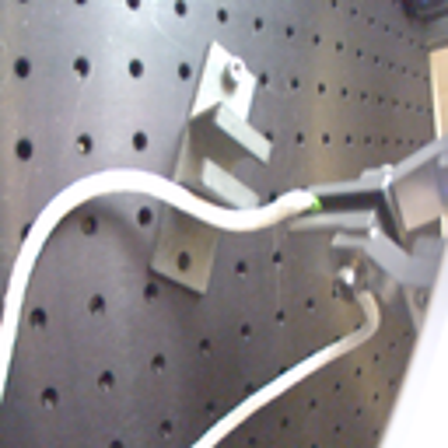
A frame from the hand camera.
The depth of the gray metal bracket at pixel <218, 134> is 15.4 centimeters.
